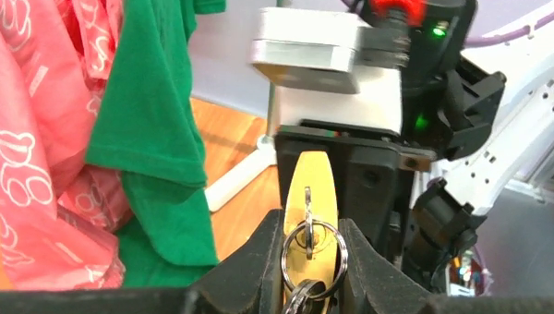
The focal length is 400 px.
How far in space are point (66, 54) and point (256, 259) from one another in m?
0.308

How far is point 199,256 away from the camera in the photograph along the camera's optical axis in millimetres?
515

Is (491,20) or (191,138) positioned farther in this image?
(491,20)

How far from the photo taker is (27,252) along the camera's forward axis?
0.375 meters

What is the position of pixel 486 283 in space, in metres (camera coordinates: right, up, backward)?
(0.321, -0.195, -0.573)

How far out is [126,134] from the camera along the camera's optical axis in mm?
344

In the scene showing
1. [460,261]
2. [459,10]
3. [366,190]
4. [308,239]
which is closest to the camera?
[308,239]

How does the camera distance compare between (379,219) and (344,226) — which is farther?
(379,219)

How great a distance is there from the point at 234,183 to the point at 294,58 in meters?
0.490

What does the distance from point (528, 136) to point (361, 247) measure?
0.423m

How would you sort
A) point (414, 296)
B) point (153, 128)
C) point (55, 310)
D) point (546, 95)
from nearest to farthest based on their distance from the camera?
point (55, 310)
point (414, 296)
point (153, 128)
point (546, 95)

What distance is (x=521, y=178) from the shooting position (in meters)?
0.780

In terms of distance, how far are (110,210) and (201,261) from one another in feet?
0.409

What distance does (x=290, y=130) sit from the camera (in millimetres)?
192

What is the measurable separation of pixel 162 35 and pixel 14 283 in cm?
27.5

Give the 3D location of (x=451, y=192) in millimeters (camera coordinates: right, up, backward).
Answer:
(221, -45, -482)

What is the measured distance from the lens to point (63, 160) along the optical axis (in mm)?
385

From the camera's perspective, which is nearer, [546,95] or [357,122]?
[357,122]

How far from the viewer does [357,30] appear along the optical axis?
15.0cm

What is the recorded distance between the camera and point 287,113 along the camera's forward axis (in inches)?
7.89

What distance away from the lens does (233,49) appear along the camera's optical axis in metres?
0.816

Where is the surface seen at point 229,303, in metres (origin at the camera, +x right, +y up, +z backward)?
(-0.008, -0.026, -0.070)

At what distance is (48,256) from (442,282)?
49.3 cm
